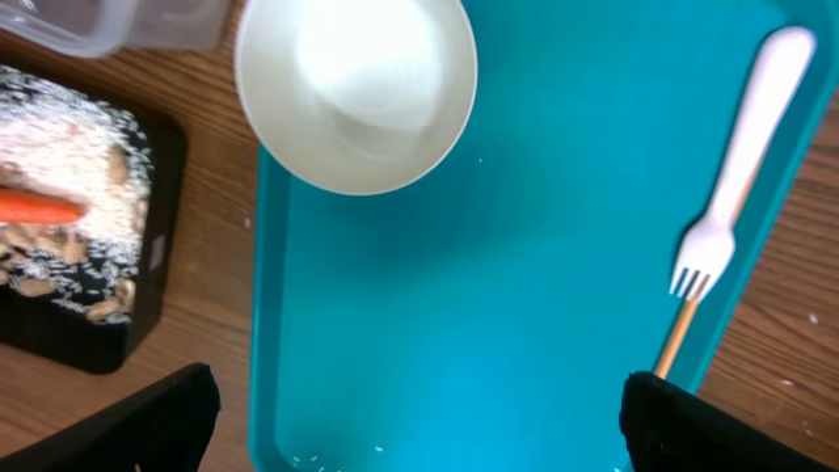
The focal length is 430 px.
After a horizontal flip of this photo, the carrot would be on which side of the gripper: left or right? right
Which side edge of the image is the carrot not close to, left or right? right
